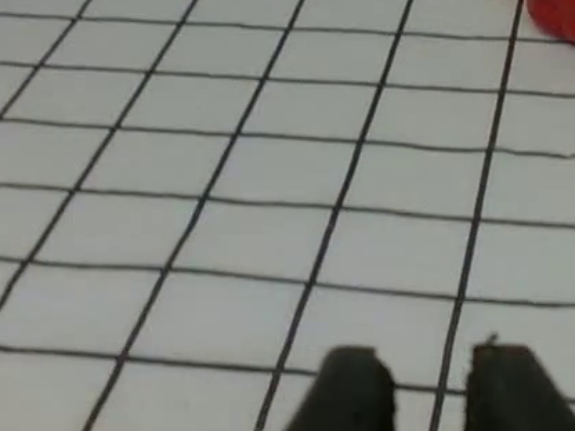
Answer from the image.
Point x=33, y=79 has a depth from the camera of 19.8 in.
Looking at point x=31, y=26 and point x=492, y=398, the camera sits closer to point x=492, y=398.
Seen from the camera, point x=552, y=405 lies at a depth of 4.0 in.
